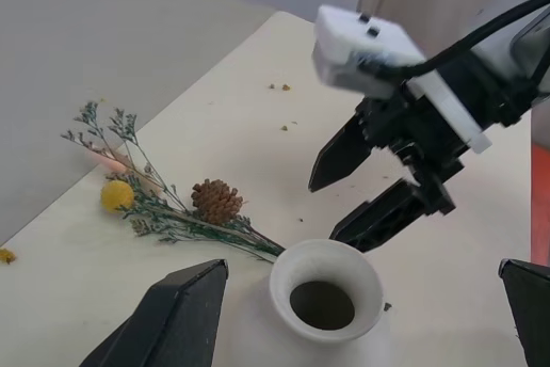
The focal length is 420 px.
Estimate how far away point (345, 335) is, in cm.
15.9
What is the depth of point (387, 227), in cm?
25.9
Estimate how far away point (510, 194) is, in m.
0.448
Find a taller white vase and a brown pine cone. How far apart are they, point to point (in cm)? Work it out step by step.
Taller white vase: at (308, 362), depth ≈ 17.1 cm
Brown pine cone: at (216, 202), depth ≈ 33.5 cm
Difference across the image ≈ 11.2 cm
Depth difference = 33.5 - 17.1 = 16.4 cm
Total distance = √(difference across the image² + depth difference²) = √(11.2² + 16.4²) = 19.9 cm
